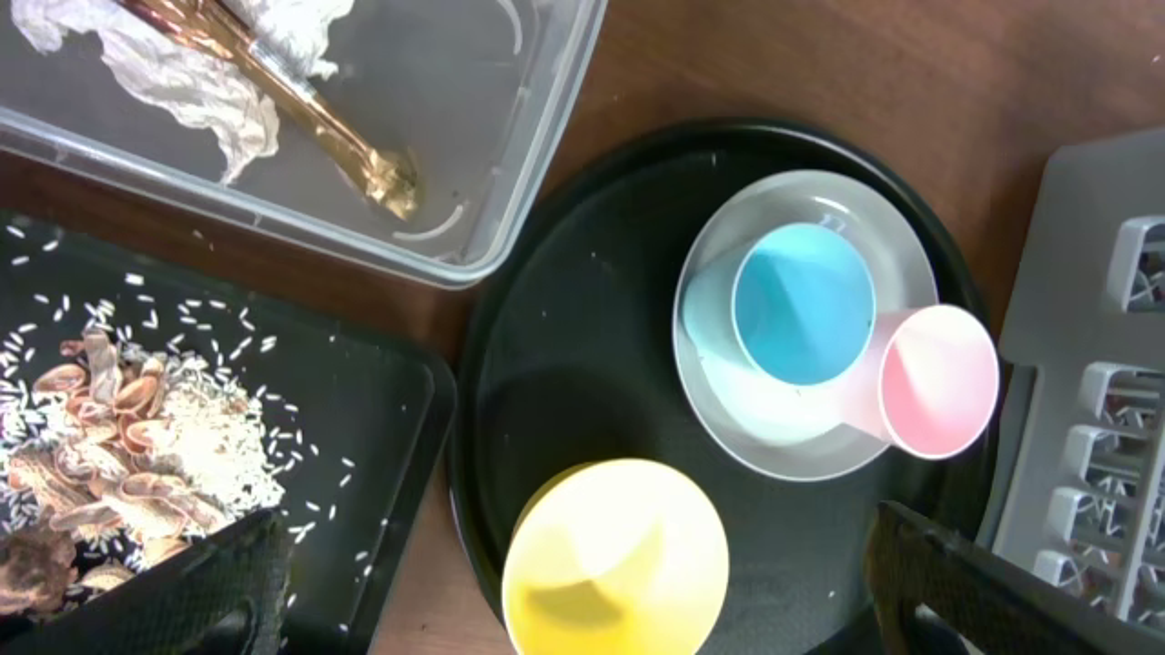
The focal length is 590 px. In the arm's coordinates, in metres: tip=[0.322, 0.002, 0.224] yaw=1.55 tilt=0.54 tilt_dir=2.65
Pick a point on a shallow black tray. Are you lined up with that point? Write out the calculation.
Shallow black tray: at (572, 393)
Going straight down, the gripper lands at: (468, 397)
Gap right in the image: about 0.059 m
Gap up in the image: about 0.001 m
Image right, in the arm's axes = (cos(yaw), sin(yaw)) = (cos(1.55), sin(1.55)) = (0.021, 1.000)
Image up, in the arm's axes = (-sin(yaw), cos(yaw)) = (-1.000, 0.021)
Move = gap right * image right + gap up * image up = 0.059 * (0.021, 1.000) + 0.001 * (-1.000, 0.021) = (0.000, 0.059) m
Target = tip + move = (0.322, 0.002) + (0.000, 0.059) = (0.322, 0.061) m
Length of the move = sqrt(0.000^2 + 0.059^2) = 0.059 m
Lined up (within 0.02 m)? 0.059 >= 0.02, so no
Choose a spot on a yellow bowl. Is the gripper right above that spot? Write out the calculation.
Yellow bowl: at (616, 561)
Going straight down, the gripper lands at: (468, 397)
Gap right in the image: about 0.086 m
Gap up in the image: about -0.096 m
Image right, in the arm's axes = (cos(yaw), sin(yaw)) = (cos(1.55), sin(1.55)) = (0.021, 1.000)
Image up, in the arm's axes = (-sin(yaw), cos(yaw)) = (-1.000, 0.021)
Move = gap right * image right + gap up * image up = 0.086 * (0.021, 1.000) + (-0.096) * (-1.000, 0.021) = (0.098, 0.084) m
Target = tip + move = (0.322, 0.002) + (0.098, 0.084) = (0.420, 0.086) m
Length of the move = sqrt(0.098^2 + 0.084^2) = 0.129 m
Lined up (within 0.02 m)? 0.129 >= 0.02, so no
